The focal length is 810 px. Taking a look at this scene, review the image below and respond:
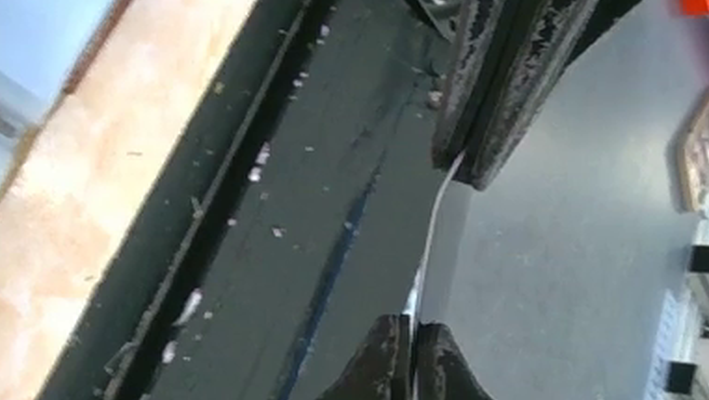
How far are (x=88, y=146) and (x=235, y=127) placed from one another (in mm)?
66

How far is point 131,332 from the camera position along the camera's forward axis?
282 mm

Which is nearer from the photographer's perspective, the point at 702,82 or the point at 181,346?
the point at 181,346

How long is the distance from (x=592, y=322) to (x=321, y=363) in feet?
0.97

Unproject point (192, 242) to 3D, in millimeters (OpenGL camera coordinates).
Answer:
(-60, -16, -303)

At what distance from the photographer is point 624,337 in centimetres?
61.8

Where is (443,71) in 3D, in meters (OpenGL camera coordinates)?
(0.046, 0.065, -0.410)

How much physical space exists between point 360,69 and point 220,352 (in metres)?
0.14

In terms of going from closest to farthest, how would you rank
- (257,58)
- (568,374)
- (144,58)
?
(144,58)
(257,58)
(568,374)

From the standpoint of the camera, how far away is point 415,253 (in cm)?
39.8

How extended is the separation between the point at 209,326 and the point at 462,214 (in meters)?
0.18

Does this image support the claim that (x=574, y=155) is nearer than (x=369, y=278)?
No

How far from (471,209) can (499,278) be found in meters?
0.05

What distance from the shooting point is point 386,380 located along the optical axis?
108mm

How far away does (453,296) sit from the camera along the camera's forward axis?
42.6 cm

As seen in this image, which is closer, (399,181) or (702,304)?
(399,181)

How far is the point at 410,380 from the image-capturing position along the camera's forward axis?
11.1 centimetres

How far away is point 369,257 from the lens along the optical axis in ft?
1.22

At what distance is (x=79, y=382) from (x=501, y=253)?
26.9cm

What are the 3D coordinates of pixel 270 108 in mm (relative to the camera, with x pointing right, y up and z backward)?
(-33, 36, -331)

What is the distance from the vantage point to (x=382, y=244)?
0.38 meters

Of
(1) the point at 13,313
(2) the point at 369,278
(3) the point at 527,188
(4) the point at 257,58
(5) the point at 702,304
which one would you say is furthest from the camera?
(5) the point at 702,304

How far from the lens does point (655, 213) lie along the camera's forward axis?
0.68 metres
